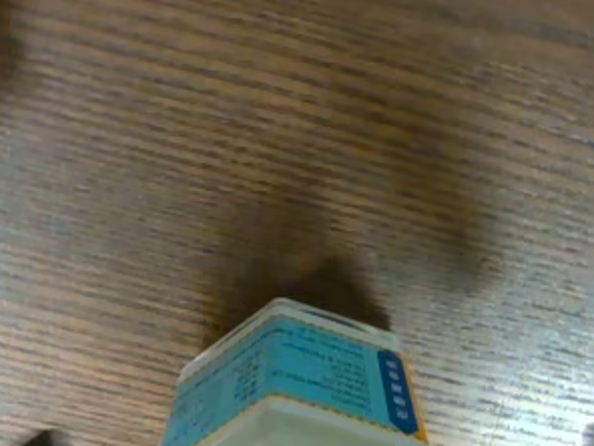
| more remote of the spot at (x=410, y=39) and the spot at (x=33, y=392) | The spot at (x=33, y=392). |
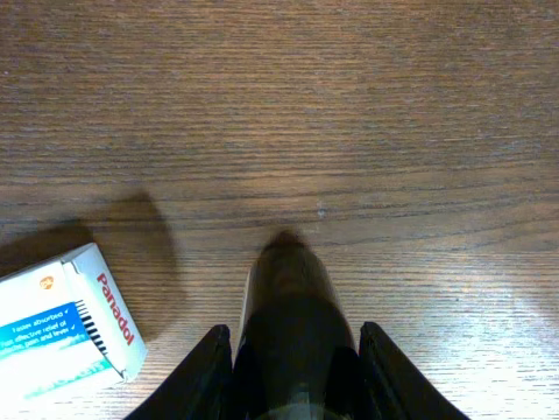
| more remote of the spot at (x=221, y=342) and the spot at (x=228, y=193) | The spot at (x=228, y=193). |
